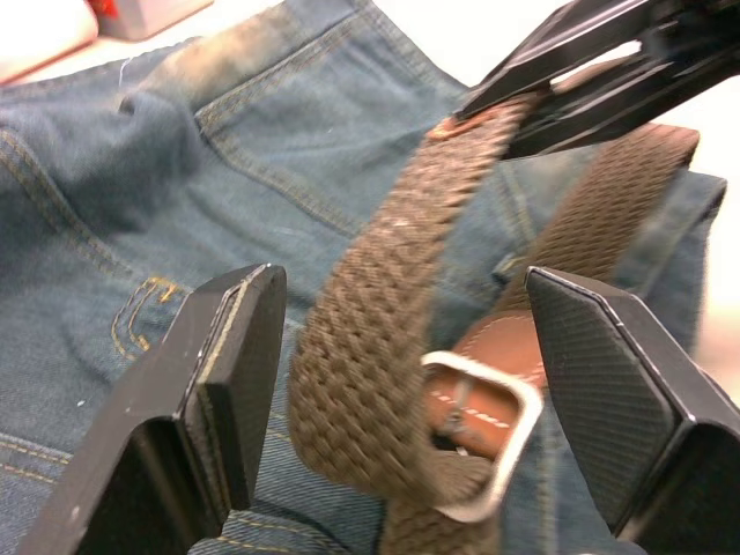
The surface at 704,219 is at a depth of 21 cm.
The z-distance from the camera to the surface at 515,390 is 12 cm.
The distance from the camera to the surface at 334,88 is 28 cm.
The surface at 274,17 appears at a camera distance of 29 cm.
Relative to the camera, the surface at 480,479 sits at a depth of 11 cm.
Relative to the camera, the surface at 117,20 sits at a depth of 37 cm.
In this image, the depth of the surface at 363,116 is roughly 27 cm.
